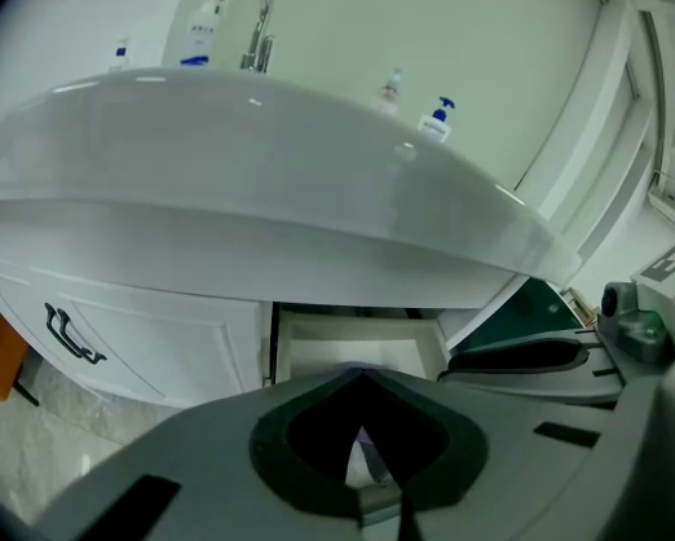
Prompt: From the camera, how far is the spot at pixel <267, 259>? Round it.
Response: 12cm

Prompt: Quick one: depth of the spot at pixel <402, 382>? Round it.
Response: 8cm

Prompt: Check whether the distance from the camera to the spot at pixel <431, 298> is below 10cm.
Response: No

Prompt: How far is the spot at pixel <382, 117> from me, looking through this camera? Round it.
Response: 5cm

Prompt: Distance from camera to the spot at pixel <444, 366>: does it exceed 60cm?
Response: No

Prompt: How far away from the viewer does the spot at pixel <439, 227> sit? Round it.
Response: 8cm

